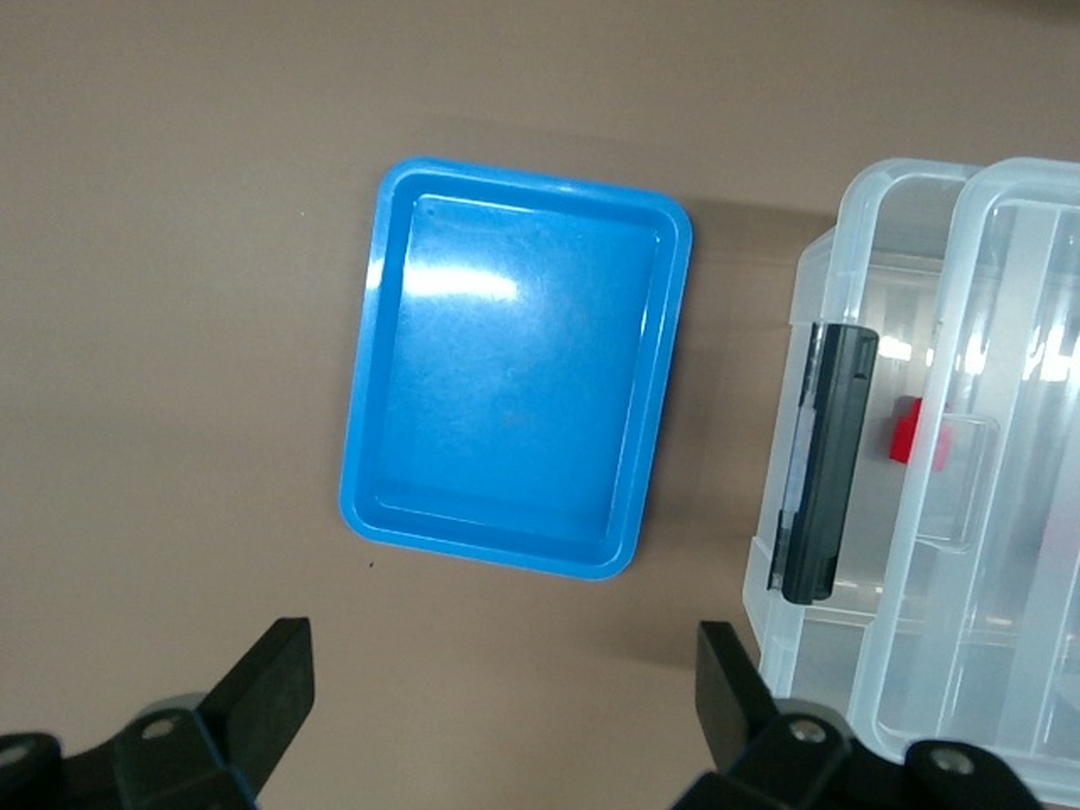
> Imagine arms parked at each side of the frame. Which arm, left or right, would need to stretch more to reach the handle?
Left.
> If a label said the handle is shorter than the tray at pixel 507,388, would the label be inaccurate?
No.
> Would the handle sit on the right once the photo is rotated through 180 degrees?
No.
